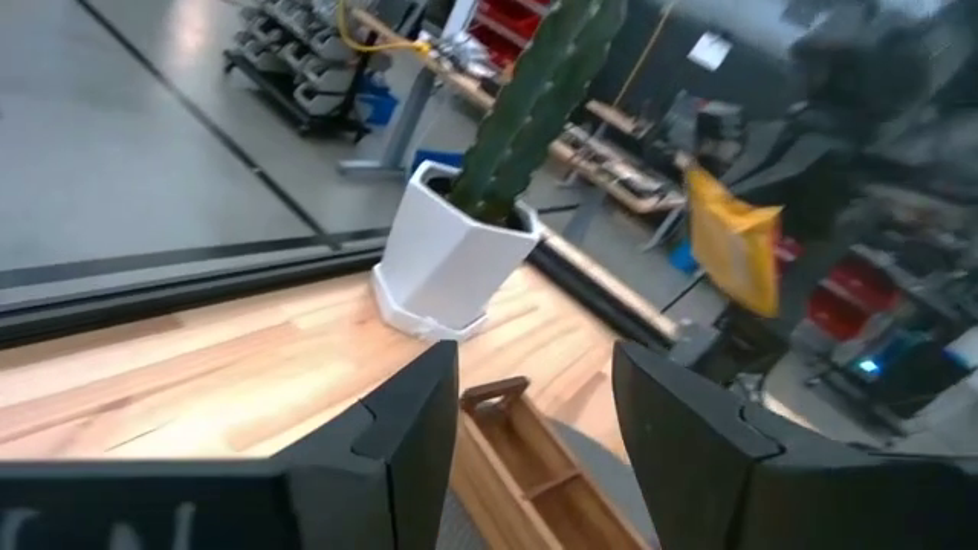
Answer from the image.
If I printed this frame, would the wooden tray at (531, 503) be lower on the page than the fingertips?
yes

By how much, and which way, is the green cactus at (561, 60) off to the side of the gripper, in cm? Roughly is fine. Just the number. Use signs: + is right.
4

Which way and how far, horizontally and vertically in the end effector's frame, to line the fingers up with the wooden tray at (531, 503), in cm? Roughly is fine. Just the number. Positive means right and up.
2, -21

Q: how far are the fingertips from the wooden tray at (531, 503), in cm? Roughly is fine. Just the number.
27

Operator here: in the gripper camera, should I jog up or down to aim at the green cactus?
up

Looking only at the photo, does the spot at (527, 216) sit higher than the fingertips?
yes

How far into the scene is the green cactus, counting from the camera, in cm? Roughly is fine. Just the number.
39

